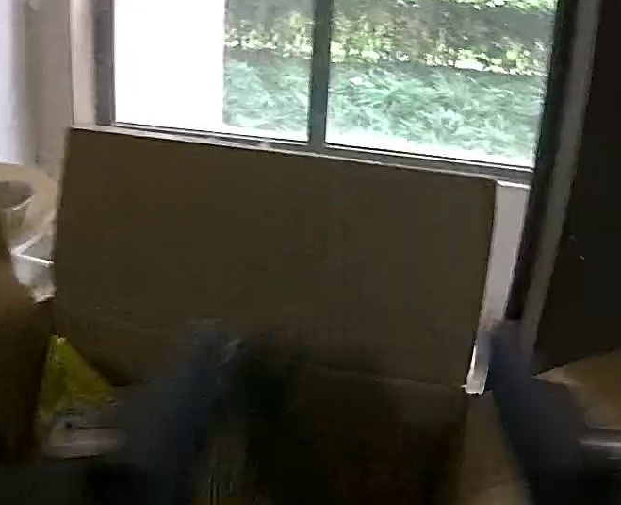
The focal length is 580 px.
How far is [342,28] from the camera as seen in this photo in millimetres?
1568

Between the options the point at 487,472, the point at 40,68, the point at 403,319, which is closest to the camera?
the point at 487,472

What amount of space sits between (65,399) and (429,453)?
216mm

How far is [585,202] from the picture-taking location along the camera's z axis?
0.792 feet

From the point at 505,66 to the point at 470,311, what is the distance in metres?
1.448

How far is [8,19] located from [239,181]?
154.4 cm

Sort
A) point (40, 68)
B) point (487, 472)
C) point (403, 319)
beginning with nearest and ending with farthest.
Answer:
1. point (487, 472)
2. point (403, 319)
3. point (40, 68)

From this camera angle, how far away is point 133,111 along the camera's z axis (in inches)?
70.53

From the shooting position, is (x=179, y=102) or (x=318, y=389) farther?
(x=179, y=102)

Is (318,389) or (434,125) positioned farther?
(434,125)

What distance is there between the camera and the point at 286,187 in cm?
30.8

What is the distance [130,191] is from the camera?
330 millimetres

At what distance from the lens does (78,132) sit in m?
0.339

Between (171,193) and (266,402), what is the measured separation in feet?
0.422

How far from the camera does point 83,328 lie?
345 millimetres

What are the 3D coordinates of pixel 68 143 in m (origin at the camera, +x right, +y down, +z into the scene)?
(-0.154, -0.064, 0.341)

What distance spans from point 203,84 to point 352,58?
18.48 inches

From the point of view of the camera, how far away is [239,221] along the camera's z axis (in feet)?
1.034

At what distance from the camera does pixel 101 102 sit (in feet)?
5.765

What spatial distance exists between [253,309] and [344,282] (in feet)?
0.174

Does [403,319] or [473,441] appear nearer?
[473,441]

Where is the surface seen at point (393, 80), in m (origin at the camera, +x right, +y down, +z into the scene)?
(0.238, -0.494, 1.623)

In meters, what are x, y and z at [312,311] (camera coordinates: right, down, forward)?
(0.001, 0.031, 0.310)
